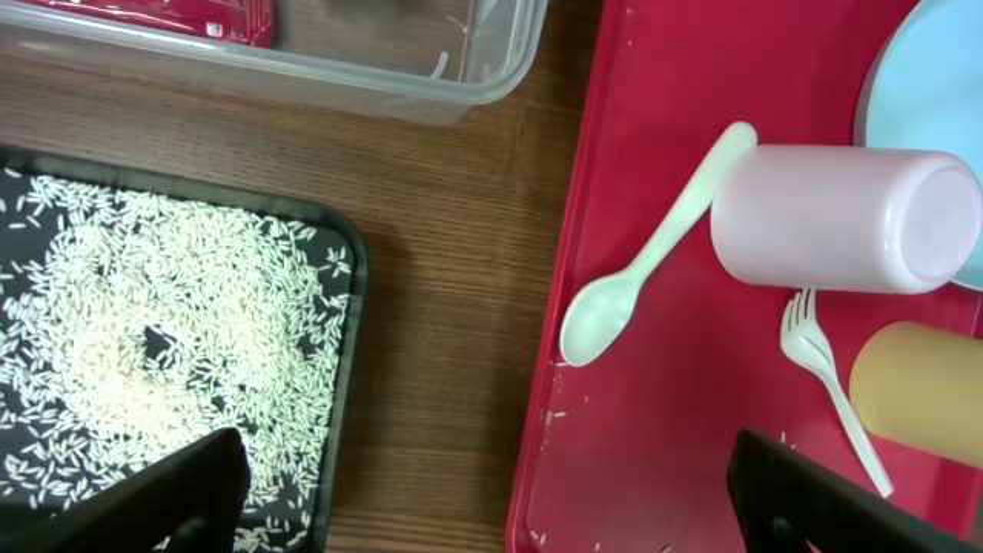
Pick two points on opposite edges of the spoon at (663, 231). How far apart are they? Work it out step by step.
Actual size ~ 15.9 cm
Opposite edges: (563, 357), (749, 124)
Size in the image = sqrt((749 - 563)**2 + (357 - 124)**2) = 298 px
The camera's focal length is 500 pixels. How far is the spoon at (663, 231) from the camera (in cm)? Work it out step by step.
Distance from the camera = focal length * actual size / size in the image = 500 * 15.9 / 298 = 26.7 cm
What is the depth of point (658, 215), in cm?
26.8
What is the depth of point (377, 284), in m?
0.248
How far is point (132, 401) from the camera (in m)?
0.225
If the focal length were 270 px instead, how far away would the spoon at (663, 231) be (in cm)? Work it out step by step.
Distance from the camera = focal length * actual size / size in the image = 270 * 15.9 / 298 = 14.4 cm
